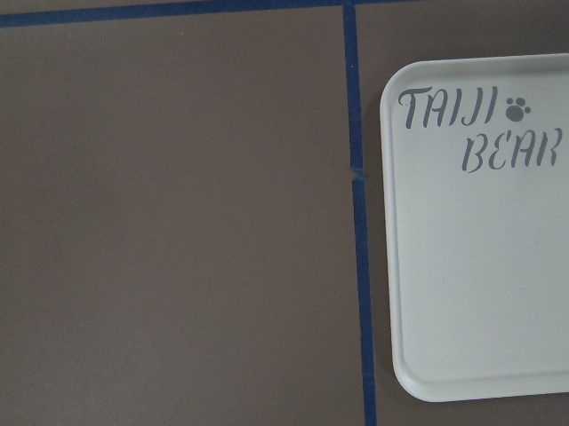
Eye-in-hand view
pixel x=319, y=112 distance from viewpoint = 324 millimeters.
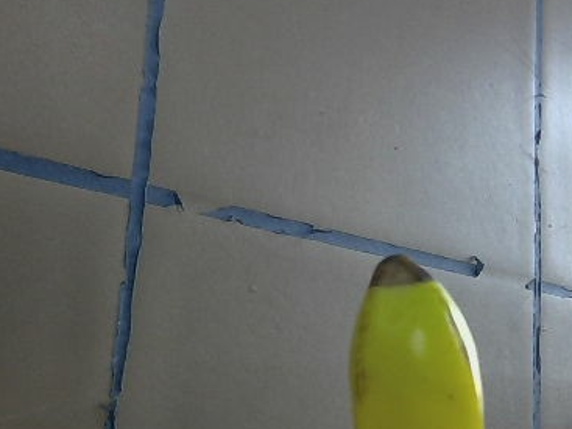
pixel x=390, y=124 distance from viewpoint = 517 millimeters.
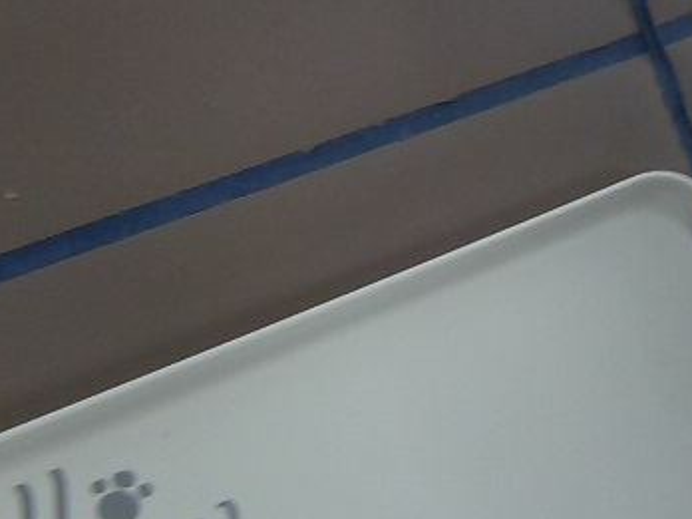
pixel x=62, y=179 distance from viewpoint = 353 millimeters.
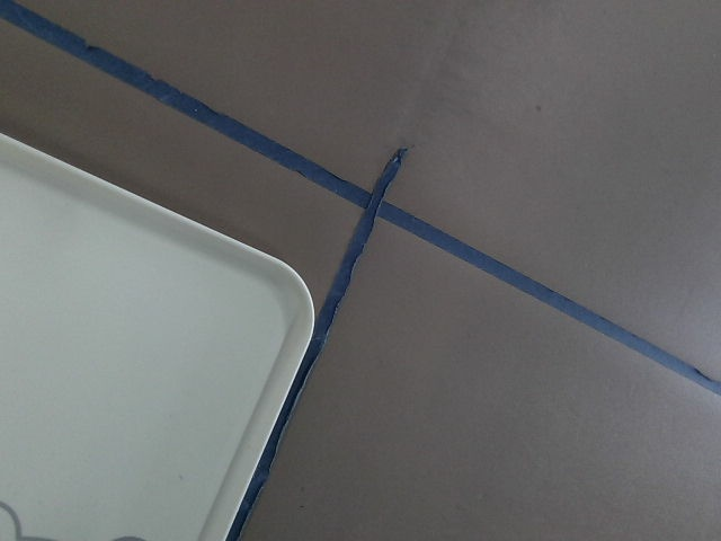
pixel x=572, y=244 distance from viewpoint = 356 millimeters.
